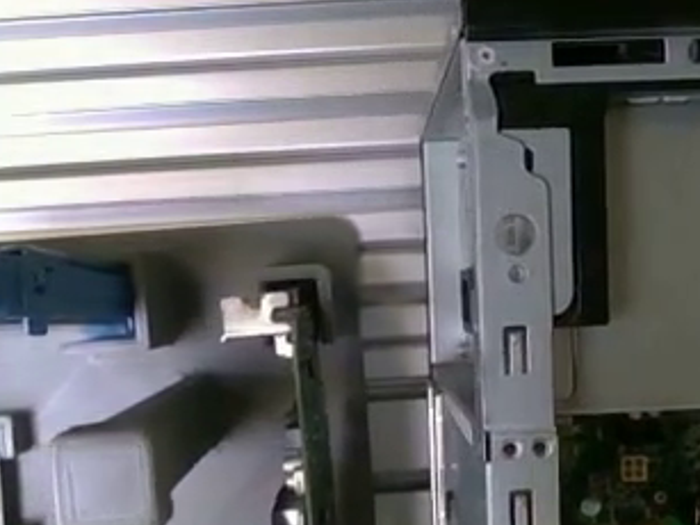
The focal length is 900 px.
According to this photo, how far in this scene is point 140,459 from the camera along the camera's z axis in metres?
0.234

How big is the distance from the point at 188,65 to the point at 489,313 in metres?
0.221

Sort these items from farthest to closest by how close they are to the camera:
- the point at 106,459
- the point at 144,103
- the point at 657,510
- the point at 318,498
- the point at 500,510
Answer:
1. the point at 144,103
2. the point at 657,510
3. the point at 318,498
4. the point at 106,459
5. the point at 500,510

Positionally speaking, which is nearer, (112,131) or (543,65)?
(543,65)

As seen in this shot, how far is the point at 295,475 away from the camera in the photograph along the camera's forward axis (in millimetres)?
296

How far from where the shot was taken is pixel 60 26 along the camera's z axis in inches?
15.09

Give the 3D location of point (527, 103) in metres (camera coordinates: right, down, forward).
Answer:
(0.041, -0.036, 0.210)

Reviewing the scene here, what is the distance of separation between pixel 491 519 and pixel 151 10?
267 millimetres

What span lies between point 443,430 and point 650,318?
4.45 inches

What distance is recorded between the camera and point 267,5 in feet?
1.250

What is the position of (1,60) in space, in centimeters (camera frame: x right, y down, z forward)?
(-14.5, -8.3, 38.4)

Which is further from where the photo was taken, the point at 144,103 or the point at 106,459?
the point at 144,103

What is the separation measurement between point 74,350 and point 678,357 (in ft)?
0.810

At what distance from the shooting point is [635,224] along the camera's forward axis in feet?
0.724

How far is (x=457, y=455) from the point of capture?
270mm

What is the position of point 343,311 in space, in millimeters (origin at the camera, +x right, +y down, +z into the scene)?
(-3, 21, 375)

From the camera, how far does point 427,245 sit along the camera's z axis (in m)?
0.372

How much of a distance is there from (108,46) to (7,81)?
44 millimetres

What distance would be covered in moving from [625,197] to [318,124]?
7.17 inches

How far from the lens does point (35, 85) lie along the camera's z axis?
383mm

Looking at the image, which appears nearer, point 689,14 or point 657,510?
point 689,14

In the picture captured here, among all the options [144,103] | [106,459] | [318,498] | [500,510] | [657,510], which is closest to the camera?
[500,510]

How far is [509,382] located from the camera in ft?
0.675
